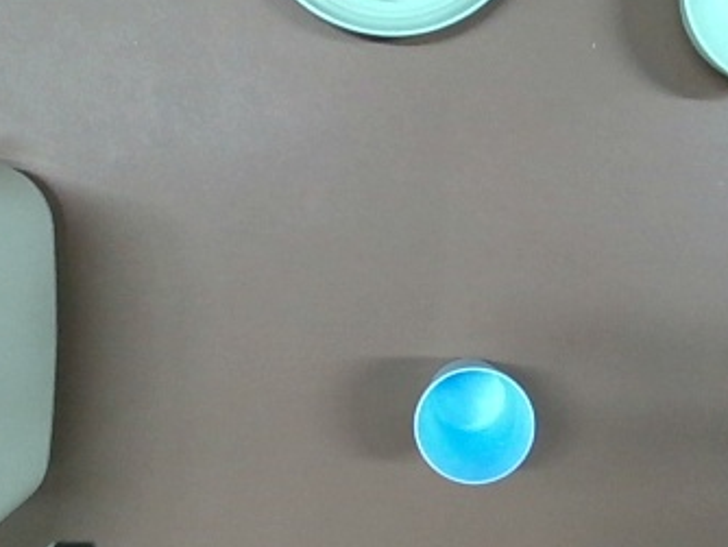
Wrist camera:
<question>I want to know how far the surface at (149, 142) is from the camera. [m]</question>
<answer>The depth is 0.612 m.</answer>
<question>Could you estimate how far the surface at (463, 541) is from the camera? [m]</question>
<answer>Its depth is about 0.633 m.</answer>
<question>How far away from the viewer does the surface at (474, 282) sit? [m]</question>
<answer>Approximately 0.613 m.</answer>
